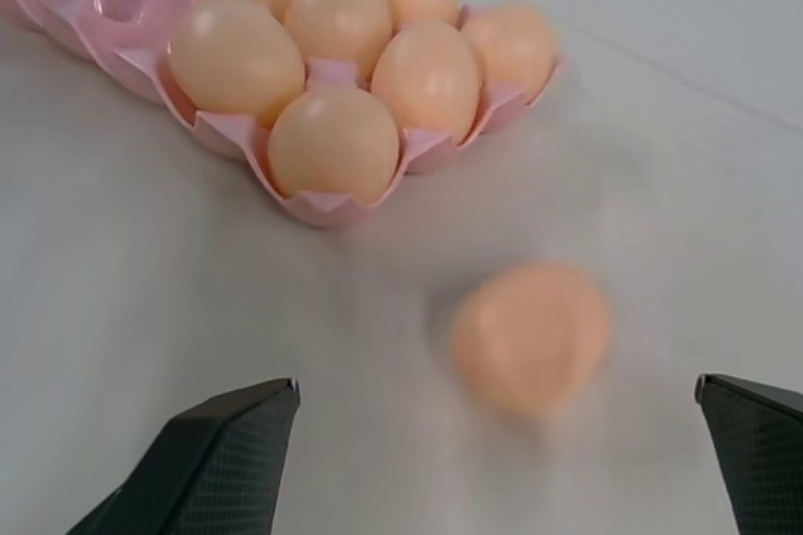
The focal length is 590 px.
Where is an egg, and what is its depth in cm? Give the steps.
Position in the image: (234, 57)
Edge pixels: (171, 42), (305, 74)
Size in the image = sqrt((305 - 171)^2 + (74 - 42)^2) = 138 px
Physical size: about 4.1 cm
Distance = focal length * physical size / size in the image = 590 * 4.1 / 138 = 17.5 cm
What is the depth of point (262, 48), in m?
0.178
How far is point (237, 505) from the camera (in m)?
0.074
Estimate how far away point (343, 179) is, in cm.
17.3
